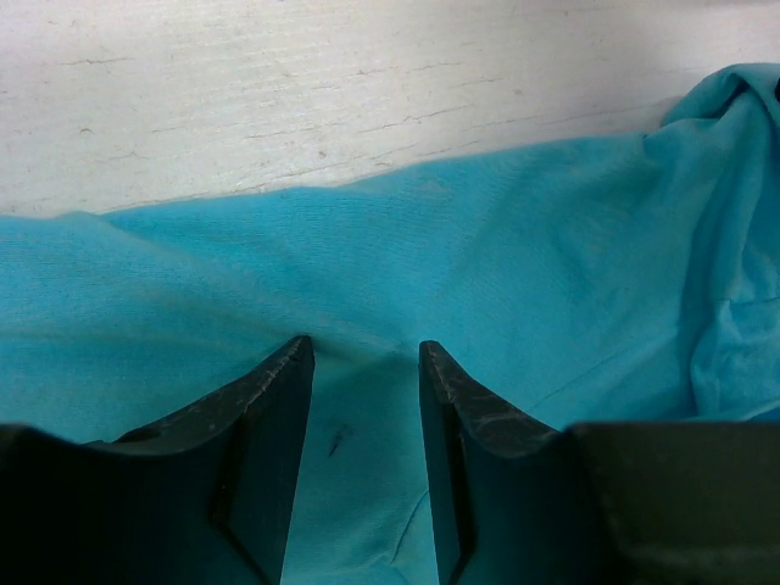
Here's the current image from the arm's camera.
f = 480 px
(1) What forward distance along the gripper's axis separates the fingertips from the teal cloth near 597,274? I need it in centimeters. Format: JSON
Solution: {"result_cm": 3.9}
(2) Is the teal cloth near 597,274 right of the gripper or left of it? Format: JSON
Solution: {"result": "right"}
